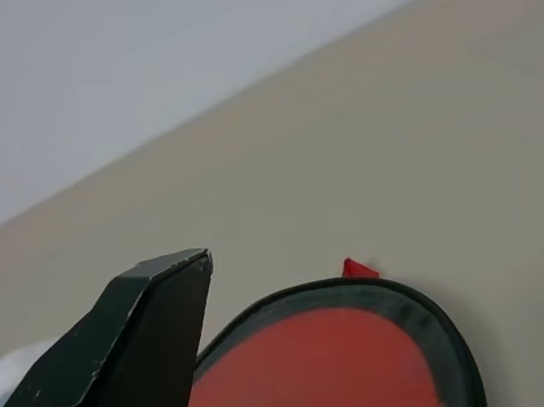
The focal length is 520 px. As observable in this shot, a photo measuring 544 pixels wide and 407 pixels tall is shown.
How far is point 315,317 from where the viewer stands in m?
0.248

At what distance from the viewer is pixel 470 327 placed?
0.661ft

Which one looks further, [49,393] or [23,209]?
[23,209]

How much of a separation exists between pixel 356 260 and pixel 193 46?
0.420 m

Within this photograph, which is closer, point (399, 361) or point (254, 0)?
point (399, 361)

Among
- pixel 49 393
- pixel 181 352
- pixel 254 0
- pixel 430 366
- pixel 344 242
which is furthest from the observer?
pixel 254 0

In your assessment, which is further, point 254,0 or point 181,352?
point 254,0

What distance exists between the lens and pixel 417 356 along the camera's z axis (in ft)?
0.640

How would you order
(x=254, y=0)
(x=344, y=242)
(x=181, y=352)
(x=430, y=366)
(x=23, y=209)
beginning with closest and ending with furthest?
1. (x=181, y=352)
2. (x=430, y=366)
3. (x=344, y=242)
4. (x=254, y=0)
5. (x=23, y=209)

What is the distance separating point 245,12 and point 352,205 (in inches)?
13.63

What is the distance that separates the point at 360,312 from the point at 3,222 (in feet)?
2.367

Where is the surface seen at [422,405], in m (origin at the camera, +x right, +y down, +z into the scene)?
(0.053, 0.071, 0.179)

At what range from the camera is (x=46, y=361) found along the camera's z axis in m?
0.065

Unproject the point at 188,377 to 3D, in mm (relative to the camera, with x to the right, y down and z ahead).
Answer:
(-14, 29, 88)

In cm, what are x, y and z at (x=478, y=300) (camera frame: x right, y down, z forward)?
(8.5, 4.0, 20.8)

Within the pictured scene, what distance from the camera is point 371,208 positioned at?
0.301m

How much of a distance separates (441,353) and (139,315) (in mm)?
148

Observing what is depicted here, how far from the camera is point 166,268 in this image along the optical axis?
8.4 centimetres

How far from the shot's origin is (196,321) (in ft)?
0.307

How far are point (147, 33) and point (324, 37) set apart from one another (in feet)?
0.671

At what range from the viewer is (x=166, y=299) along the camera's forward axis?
0.080 m

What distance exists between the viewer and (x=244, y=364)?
255 mm
